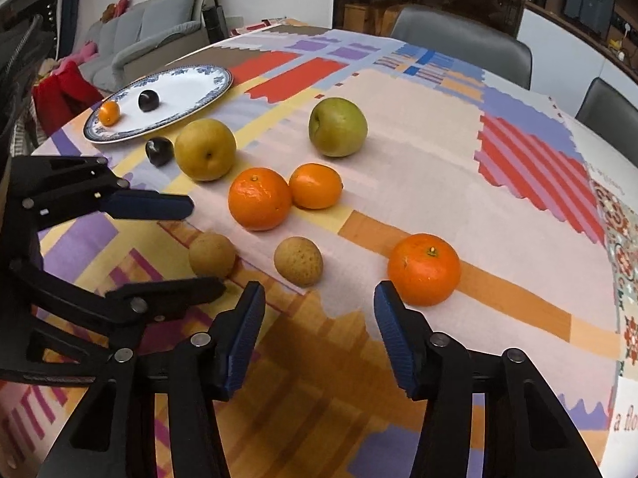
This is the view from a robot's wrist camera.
The breadth of the green apple at (338, 125) is about 5 cm.
The span of the small orange at (259, 195) from edge to edge is 4 cm.
Checking the small orange at (259, 195) against the patterned cloth at (466, 157), the one with less depth is the small orange.
